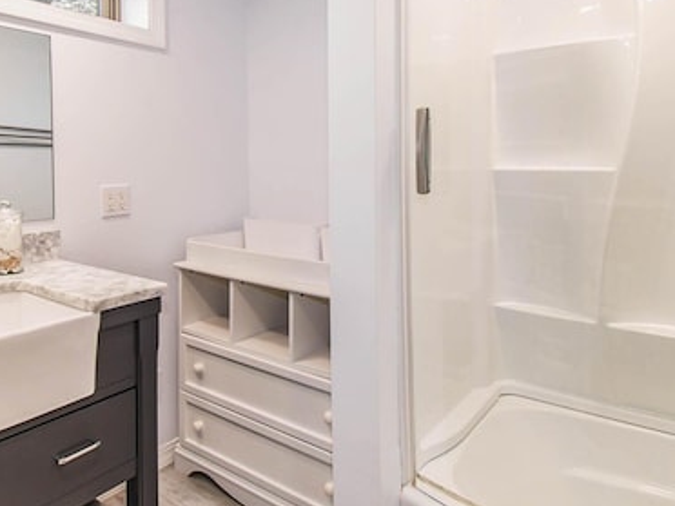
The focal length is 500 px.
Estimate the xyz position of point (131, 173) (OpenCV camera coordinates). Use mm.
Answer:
(-847, -332, 1968)

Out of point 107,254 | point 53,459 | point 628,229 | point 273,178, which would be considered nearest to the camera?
point 53,459

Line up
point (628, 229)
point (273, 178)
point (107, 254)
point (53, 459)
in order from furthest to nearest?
point (273, 178)
point (107, 254)
point (628, 229)
point (53, 459)

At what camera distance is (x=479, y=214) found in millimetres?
1692

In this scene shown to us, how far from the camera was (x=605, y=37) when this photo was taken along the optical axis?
152 centimetres

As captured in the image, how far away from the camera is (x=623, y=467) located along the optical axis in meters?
1.60

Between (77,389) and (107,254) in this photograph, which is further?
(107,254)

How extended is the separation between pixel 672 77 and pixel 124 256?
198 centimetres

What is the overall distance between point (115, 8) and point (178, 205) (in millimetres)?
889

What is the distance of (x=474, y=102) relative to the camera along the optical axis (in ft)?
5.25

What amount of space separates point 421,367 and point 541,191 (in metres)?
0.75

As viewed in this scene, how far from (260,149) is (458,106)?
3.97 ft

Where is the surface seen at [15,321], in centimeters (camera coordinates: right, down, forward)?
(-86, 18, 131)

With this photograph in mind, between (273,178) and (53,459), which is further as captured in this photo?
(273,178)

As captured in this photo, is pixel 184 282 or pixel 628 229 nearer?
pixel 628 229

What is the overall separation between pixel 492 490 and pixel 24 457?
1.20 meters

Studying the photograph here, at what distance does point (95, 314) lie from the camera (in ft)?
3.97

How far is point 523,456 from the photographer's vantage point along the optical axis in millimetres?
1664

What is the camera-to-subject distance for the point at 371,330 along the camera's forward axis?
4.10 ft

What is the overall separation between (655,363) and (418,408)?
0.76 m

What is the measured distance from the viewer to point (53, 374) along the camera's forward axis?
1.14 m

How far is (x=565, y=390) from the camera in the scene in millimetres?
1745

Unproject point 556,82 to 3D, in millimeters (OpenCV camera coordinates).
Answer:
(711, -564, 1612)
